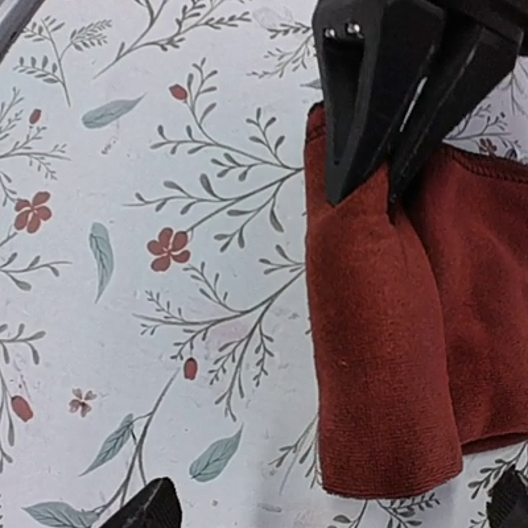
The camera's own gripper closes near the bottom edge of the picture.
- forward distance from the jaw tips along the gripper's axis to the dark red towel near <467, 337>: 9 cm
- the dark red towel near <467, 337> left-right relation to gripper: right
